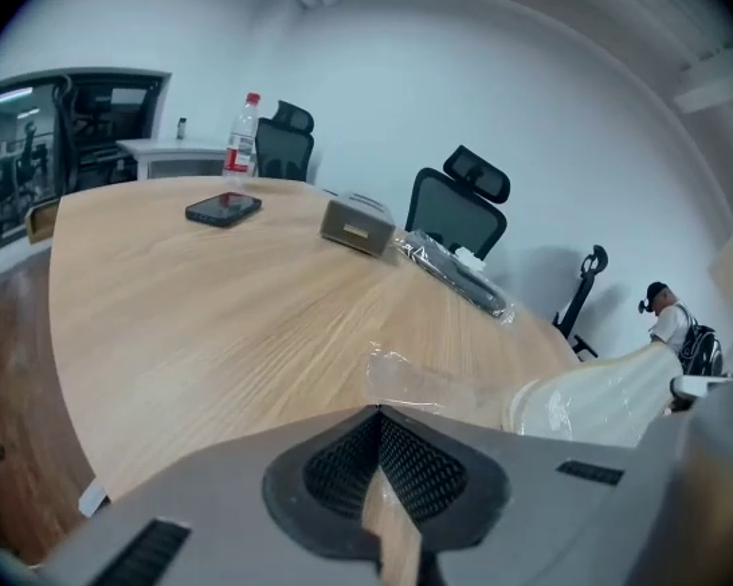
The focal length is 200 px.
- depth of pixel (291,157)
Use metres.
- About 1.284 metres.
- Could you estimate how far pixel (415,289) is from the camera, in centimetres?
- About 32.6 centimetres.
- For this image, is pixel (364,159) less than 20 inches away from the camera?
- Nope.
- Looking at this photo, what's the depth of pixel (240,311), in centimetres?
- About 15.7 centimetres.
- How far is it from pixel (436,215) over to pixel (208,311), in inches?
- About 38.3 inches.
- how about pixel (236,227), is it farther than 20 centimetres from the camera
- Yep.
